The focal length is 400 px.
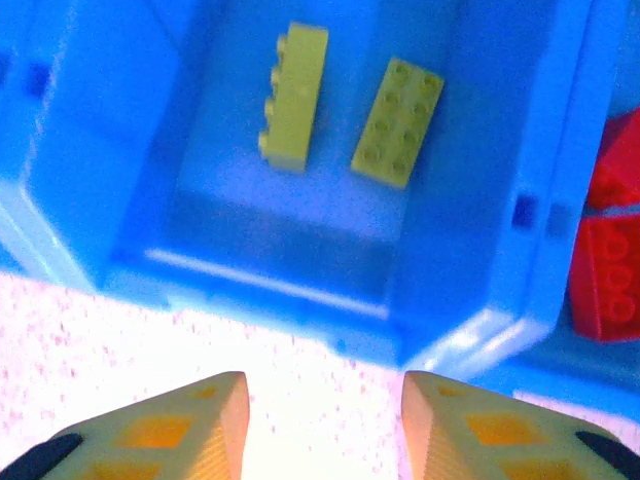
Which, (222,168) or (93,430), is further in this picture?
(222,168)

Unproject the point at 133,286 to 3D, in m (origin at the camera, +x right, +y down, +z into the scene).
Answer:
(-0.076, 0.019, 0.163)

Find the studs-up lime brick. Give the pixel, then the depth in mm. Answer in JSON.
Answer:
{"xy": [399, 121], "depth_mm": 216}

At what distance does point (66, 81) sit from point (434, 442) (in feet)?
0.439

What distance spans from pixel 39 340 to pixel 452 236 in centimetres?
21.8

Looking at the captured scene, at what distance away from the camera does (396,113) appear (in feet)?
0.709

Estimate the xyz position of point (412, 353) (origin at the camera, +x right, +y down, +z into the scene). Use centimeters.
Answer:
(3.6, 4.5, 15.8)

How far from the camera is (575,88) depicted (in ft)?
0.384

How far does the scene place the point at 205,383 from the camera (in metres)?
0.082

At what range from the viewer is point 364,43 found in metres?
0.224

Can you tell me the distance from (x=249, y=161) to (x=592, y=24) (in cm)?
15.8

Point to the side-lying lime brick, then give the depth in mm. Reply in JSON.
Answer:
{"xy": [294, 95], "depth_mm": 194}

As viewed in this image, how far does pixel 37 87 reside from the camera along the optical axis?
111 millimetres

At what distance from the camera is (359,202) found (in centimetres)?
22.2

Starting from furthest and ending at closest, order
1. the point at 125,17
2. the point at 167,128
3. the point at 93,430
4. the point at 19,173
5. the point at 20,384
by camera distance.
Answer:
the point at 20,384 > the point at 167,128 > the point at 125,17 > the point at 19,173 > the point at 93,430

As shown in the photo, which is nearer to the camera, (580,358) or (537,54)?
(537,54)

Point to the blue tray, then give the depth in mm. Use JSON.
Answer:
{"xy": [472, 332], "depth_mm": 126}

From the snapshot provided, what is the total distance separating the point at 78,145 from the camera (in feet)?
0.423

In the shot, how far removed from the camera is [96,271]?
157 millimetres

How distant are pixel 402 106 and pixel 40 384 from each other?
24.6 cm
